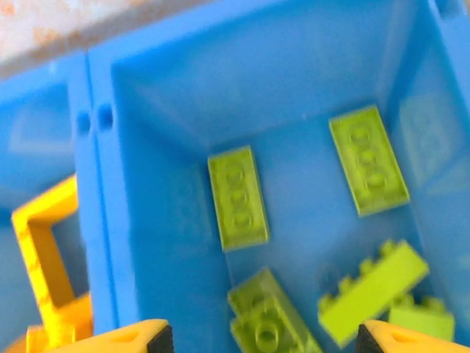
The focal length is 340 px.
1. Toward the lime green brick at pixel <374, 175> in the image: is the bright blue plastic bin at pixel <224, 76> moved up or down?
down
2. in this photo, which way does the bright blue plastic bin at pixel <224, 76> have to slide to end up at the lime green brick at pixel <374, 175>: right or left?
right
